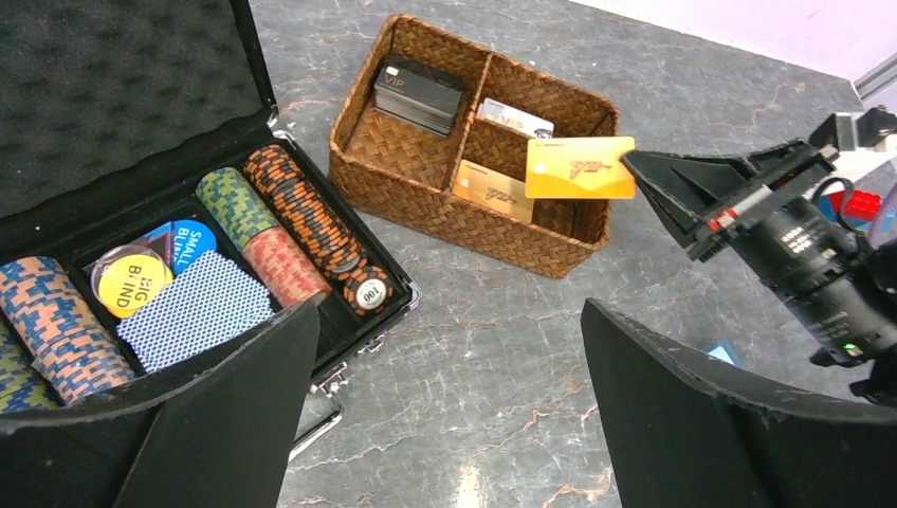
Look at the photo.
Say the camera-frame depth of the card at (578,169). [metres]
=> About 0.371 m.
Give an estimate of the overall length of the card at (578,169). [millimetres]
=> About 77 mm.
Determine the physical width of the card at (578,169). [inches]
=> About 2.0 in.
